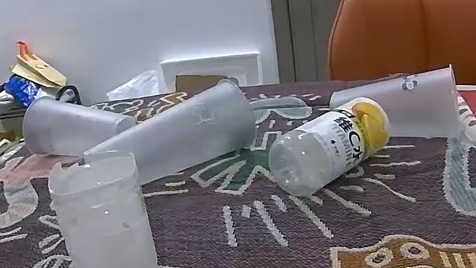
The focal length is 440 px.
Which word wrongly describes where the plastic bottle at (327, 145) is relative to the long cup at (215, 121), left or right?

left

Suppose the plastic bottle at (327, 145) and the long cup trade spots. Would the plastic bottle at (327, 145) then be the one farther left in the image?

yes

